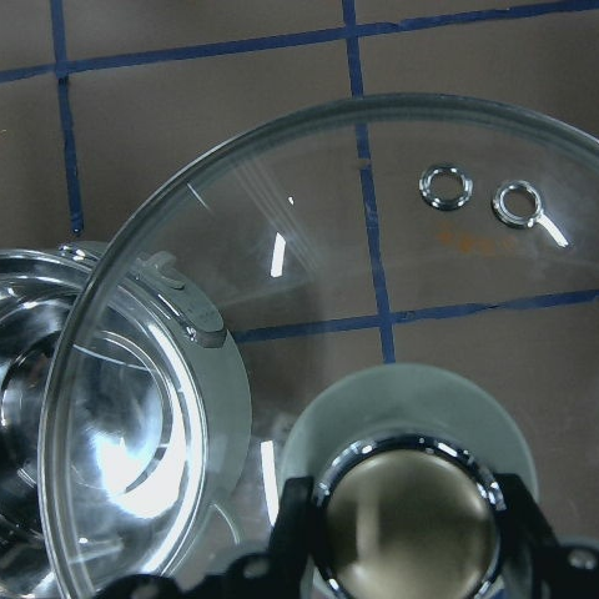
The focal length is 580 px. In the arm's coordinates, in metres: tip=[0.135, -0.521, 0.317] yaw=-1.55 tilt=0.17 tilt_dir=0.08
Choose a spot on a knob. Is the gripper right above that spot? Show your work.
Knob: pixel (408, 524)
Going straight down, the gripper lands at: (400, 508)
Gap right in the picture ≈ 0.000 m
Gap up in the picture ≈ 0.004 m
Picture right, in the arm's axes = (cos(yaw), sin(yaw)) = (cos(-1.55), sin(-1.55)) = (0.021, -1.000)
Picture up, in the arm's axes = (-sin(yaw), cos(yaw)) = (1.000, 0.021)
Move = gap right × picture right + gap up × picture up = 0.000 × (0.021, -1.000) + 0.004 × (1.000, 0.021) = (0.004, 0.000) m
Target = tip + move = (0.135, -0.521) + (0.004, 0.000) = (0.139, -0.521) m
Distance to move = √(0.004² + 0.000²) = 0.004 m
Lined up (within 0.02 m)? 0.004 < 0.02, so yes
